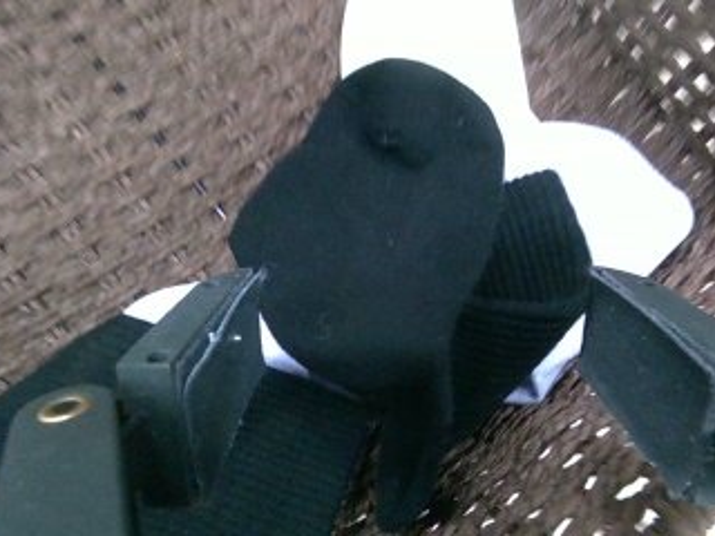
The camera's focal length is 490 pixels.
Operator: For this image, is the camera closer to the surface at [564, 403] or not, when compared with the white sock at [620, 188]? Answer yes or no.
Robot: Yes
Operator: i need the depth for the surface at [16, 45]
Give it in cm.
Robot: Roughly 18.6 cm
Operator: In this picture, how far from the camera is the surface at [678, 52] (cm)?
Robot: Roughly 19.8 cm
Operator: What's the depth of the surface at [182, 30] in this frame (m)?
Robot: Roughly 0.196 m
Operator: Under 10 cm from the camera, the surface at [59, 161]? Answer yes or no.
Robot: No
